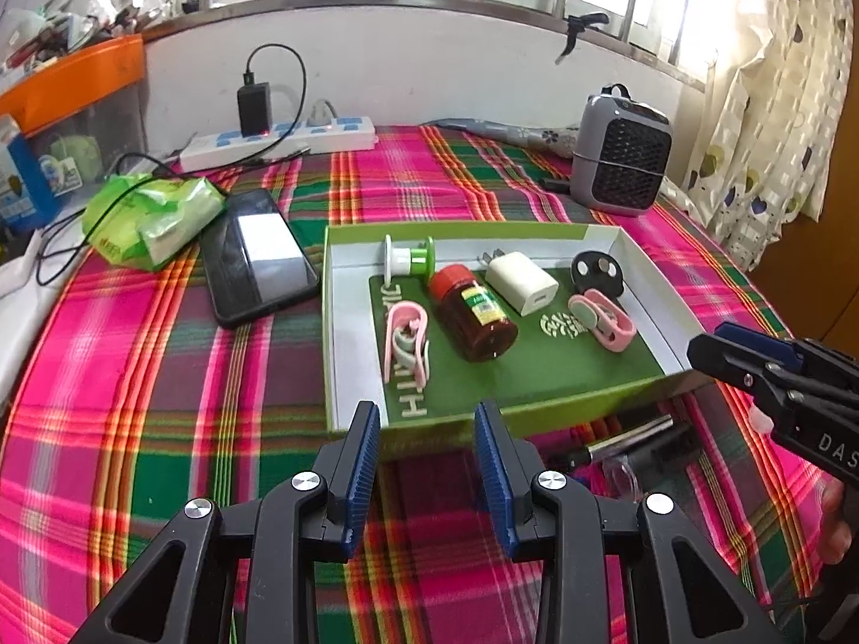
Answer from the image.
Which sits closer to the frame's left border: the metal tube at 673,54 or the white charger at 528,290?
=> the white charger
In the OpenGL convention, where the camera looks down the negative z axis, which object has the more negative z value, the white charger or the metal tube?
=> the metal tube
Suppose a leash fixed at the camera lets a toy go as far as the metal tube at most. Could the toy get to the bottle at 472,316?
=> yes
If a robot misplaced the bottle at 472,316 onto the metal tube's location, which direction in the image fixes it, left or right?
=> left
